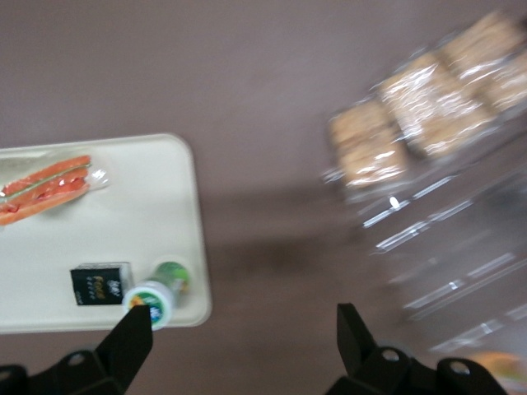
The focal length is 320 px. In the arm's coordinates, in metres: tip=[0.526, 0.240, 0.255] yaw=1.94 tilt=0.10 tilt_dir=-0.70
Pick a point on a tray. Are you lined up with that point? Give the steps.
Tray: pixel (142, 221)
Going straight down, the gripper lands at: (278, 202)
Offset right in the image ≈ -0.186 m
Offset up in the image ≈ -0.024 m
Image right, in the arm's axes = (cos(yaw), sin(yaw)) = (cos(1.94), sin(1.94)) = (-0.361, 0.933)
Image up, in the arm's axes = (-sin(yaw), cos(yaw)) = (-0.933, -0.361)
Move = offset right × image right + offset up × image up = -0.186 × (-0.361, 0.933) + (-0.024) × (-0.933, -0.361) = (0.090, -0.165) m
New position = tip + move = (0.526, 0.240) + (0.090, -0.165) = (0.616, 0.075) m
Length of the move = √(0.090² + (-0.165)²) = 0.188 m
Lined up (within 0.02 m)? 0.188 ≥ 0.02, so no
